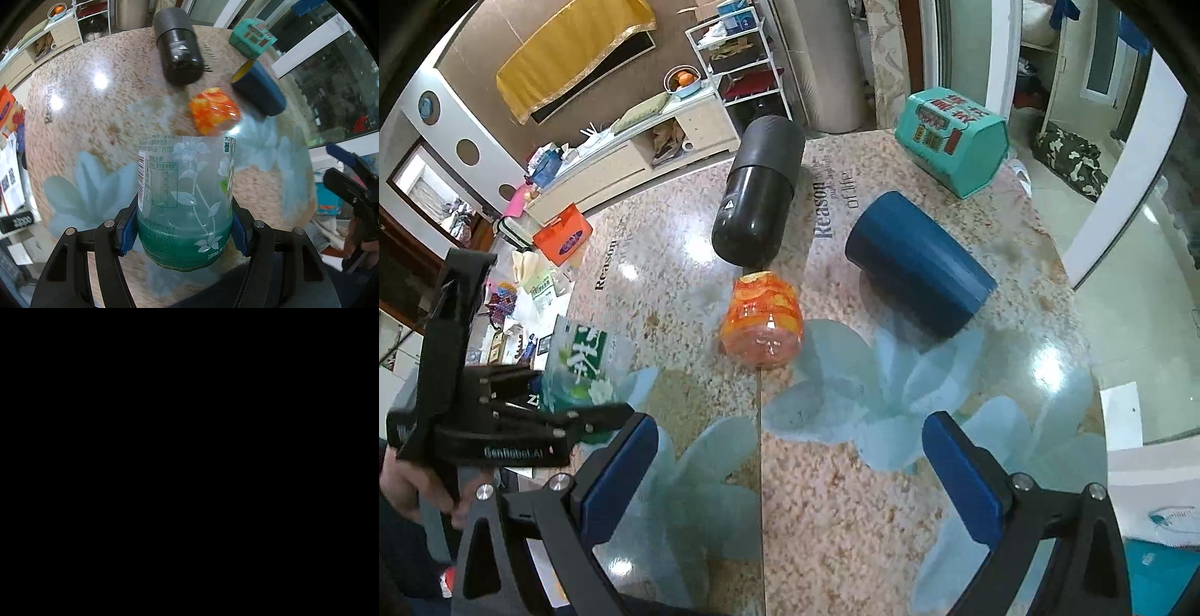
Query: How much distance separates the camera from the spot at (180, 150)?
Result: Around 2.5 inches
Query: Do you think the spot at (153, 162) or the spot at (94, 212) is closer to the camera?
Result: The spot at (153, 162)
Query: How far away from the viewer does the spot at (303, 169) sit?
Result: Around 11.4 inches
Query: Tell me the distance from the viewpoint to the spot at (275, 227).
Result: Around 9.4 inches
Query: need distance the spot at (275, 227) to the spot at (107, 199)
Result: Around 12.5 inches
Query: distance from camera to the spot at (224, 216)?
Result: Around 2.9 inches
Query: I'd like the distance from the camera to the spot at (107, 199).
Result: Around 6.6 inches
